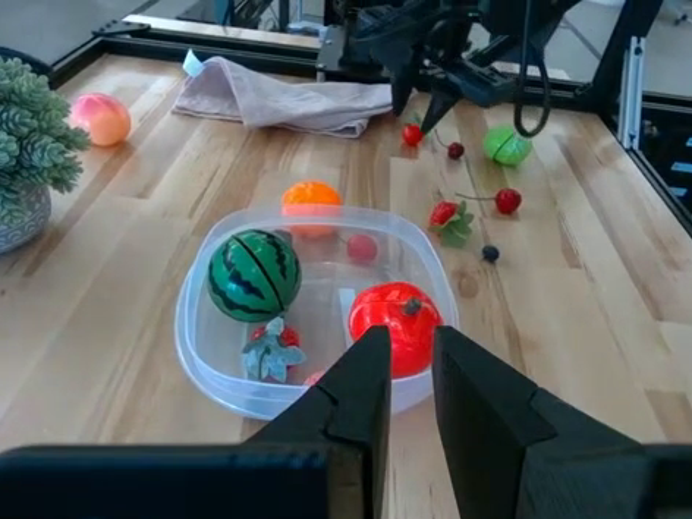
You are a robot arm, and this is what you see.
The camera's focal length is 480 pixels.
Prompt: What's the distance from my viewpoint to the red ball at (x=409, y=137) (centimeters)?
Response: 56.3 centimeters.

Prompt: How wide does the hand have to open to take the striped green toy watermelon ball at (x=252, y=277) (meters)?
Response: 0.059 meters.

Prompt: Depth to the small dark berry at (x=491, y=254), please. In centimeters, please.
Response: 41.6 centimeters.

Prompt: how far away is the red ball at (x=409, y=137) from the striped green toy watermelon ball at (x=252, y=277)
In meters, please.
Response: 0.336 meters.

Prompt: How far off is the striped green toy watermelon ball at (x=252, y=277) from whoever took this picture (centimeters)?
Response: 29.2 centimeters.

